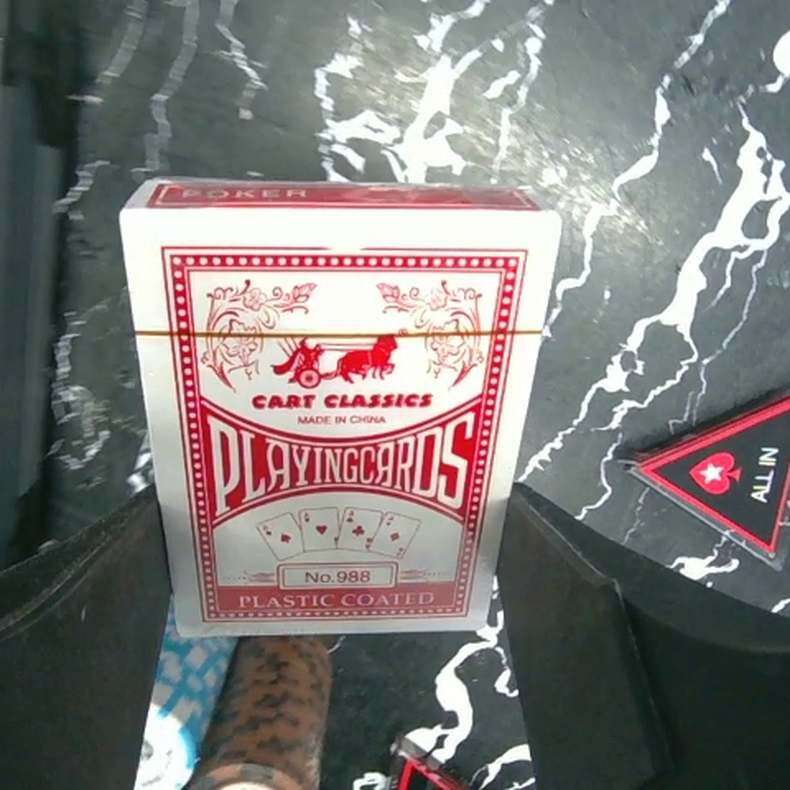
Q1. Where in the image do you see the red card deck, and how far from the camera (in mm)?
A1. (339, 412), 121 mm

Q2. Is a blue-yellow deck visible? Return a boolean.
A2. False

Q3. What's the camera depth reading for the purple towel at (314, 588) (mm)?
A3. Not in this picture.

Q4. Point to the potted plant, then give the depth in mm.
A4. Not in view.

